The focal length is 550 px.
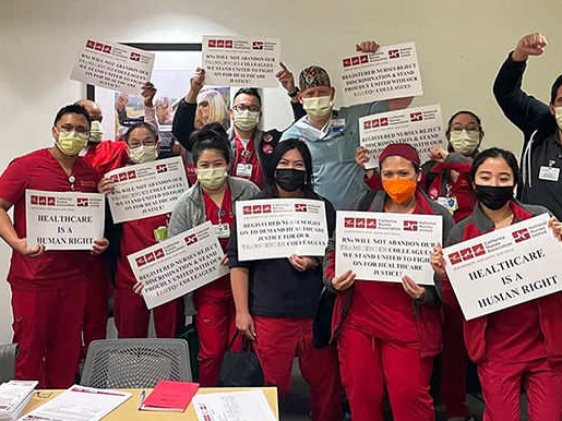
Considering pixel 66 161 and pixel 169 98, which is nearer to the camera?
pixel 66 161

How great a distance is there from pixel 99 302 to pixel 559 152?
107 inches

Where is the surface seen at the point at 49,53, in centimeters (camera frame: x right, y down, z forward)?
(-194, -131, 457)

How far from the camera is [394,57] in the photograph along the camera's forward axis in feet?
11.3

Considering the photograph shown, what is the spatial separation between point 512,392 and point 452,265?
0.64 meters

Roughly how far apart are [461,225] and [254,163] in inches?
56.9

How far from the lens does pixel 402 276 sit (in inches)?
95.9

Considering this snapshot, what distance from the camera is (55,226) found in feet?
9.79

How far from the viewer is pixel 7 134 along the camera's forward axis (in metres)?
4.60

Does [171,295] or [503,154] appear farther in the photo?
[171,295]

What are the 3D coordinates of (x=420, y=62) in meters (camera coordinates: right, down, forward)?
(1.17, -1.24, 4.66)

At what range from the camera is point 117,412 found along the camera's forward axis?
1845 millimetres

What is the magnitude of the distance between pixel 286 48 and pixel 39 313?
285cm

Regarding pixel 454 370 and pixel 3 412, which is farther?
pixel 454 370

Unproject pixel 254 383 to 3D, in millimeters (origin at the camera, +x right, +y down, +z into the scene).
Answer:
(-147, 964, 3067)

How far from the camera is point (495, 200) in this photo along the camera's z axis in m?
2.38

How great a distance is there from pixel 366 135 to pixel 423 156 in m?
0.36

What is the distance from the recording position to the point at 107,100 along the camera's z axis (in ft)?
15.0

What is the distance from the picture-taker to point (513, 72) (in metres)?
3.04

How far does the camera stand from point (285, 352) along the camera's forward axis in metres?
2.84

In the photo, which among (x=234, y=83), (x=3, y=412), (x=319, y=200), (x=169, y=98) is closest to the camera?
(x=3, y=412)

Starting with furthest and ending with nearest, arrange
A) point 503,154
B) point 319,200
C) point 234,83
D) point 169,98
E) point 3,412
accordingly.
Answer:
point 169,98, point 234,83, point 319,200, point 503,154, point 3,412

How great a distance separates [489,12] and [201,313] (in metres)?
3.50
